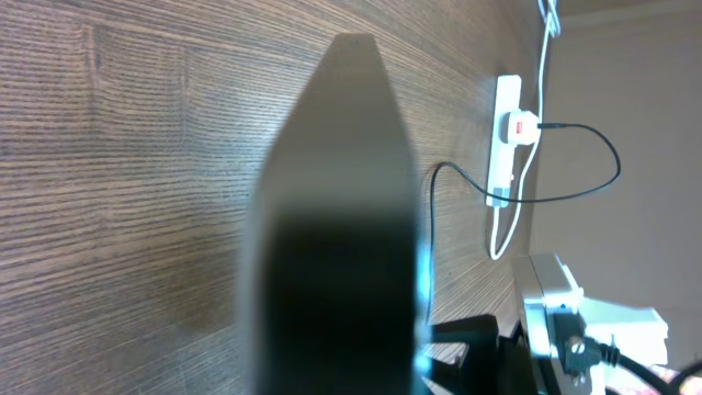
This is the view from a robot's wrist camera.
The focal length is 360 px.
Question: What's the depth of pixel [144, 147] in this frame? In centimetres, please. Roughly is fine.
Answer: 16 centimetres.

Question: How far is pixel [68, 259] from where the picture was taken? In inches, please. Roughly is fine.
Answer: 5 inches.

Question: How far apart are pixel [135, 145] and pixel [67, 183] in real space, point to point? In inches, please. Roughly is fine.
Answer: 1 inch.

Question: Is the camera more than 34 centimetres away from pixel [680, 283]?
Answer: Yes.

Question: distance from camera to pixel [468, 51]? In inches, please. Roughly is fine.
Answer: 17 inches.

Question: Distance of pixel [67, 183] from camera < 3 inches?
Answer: No.

